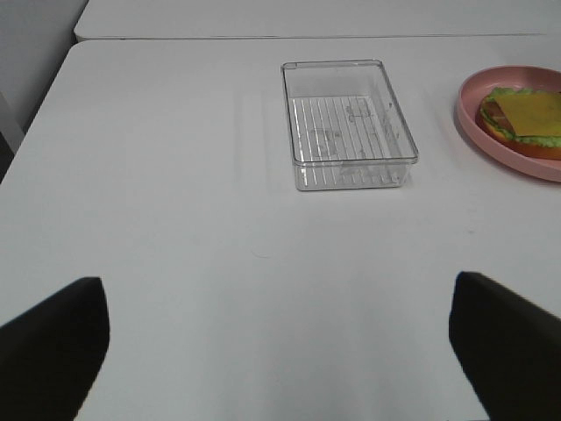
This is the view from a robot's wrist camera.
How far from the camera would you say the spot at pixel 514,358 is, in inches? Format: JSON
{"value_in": 3.7}
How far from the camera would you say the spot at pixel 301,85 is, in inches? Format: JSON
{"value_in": 23.2}
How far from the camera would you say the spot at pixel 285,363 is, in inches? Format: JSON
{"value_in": 13.8}
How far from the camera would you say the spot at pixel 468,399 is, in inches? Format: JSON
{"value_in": 13.2}
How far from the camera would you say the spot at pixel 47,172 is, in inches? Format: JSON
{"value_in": 19.4}
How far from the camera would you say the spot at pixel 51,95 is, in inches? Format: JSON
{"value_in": 23.1}
